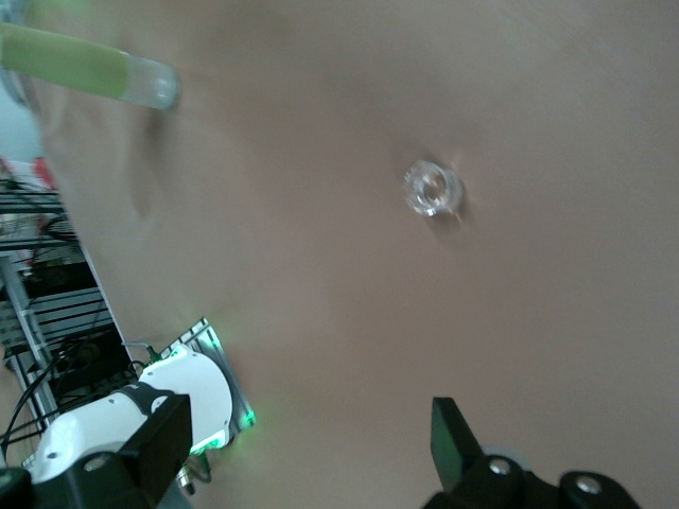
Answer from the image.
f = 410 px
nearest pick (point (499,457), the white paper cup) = not visible
